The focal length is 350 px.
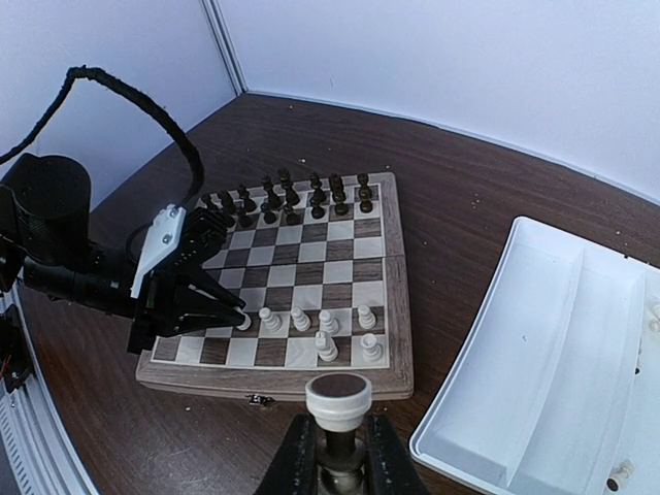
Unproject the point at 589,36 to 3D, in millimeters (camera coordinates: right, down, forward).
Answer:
(331, -270, 315)

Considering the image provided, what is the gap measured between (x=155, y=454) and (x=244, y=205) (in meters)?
0.321

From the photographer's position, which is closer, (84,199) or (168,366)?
(84,199)

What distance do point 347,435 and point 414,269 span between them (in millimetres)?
308

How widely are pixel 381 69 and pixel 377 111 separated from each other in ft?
0.267

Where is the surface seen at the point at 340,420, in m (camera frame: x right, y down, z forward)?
(0.001, 0.044, 0.080)

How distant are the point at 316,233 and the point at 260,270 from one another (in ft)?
0.253

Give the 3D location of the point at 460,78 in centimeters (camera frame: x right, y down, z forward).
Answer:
(19.9, -26.3, 49.0)

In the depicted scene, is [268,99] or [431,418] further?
[268,99]

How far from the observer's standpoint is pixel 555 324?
0.297 m

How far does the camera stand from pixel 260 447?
0.279 metres

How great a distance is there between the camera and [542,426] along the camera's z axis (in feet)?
0.783

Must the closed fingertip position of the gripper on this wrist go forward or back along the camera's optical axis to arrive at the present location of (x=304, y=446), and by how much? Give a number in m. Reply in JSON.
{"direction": "back", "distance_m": 0.018}

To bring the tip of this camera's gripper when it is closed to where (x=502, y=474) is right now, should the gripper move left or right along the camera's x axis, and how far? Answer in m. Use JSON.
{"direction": "right", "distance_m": 0.136}

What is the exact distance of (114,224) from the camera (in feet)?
1.806

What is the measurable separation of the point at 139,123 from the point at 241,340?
0.601 metres

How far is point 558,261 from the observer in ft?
1.113

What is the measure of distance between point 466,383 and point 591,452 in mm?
139

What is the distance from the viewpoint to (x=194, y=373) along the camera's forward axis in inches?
12.32

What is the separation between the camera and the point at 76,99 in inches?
20.82

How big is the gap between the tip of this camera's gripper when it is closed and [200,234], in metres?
0.170

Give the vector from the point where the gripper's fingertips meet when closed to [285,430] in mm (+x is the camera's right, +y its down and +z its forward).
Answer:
(-47, 116, 196)

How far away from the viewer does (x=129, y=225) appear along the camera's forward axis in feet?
1.764

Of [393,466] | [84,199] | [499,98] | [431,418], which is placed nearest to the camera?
[393,466]

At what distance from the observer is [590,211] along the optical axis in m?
0.379

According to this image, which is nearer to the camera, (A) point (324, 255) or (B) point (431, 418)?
(B) point (431, 418)

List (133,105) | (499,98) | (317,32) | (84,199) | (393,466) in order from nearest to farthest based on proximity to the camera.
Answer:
(393,466) < (84,199) < (499,98) < (317,32) < (133,105)
